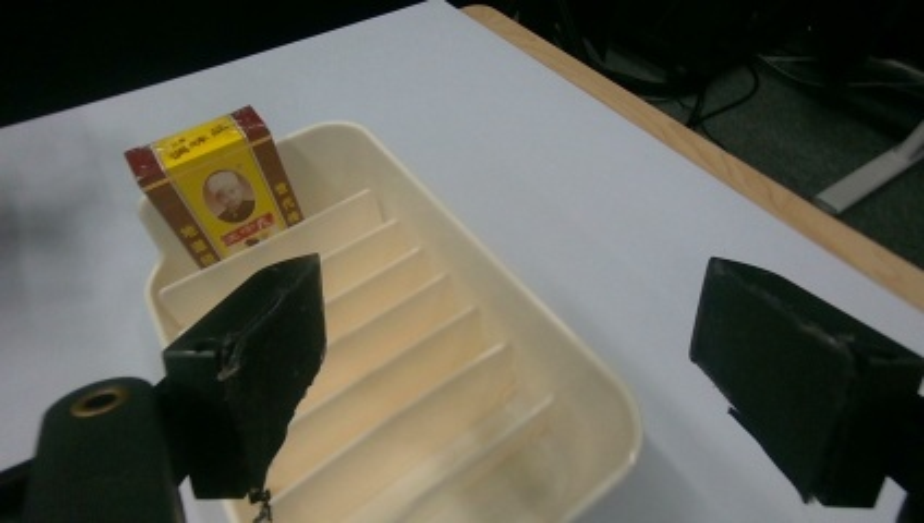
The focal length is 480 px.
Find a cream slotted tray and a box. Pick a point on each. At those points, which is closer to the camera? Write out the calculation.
Cream slotted tray: pixel (467, 421), depth ≈ 24.3 cm
Box: pixel (210, 173), depth ≈ 21.3 cm
Compare the depths: 21.3 < 24.3
Closer to the camera: box
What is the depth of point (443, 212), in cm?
22.7
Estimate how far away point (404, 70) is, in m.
0.48
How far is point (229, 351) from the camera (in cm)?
6.3
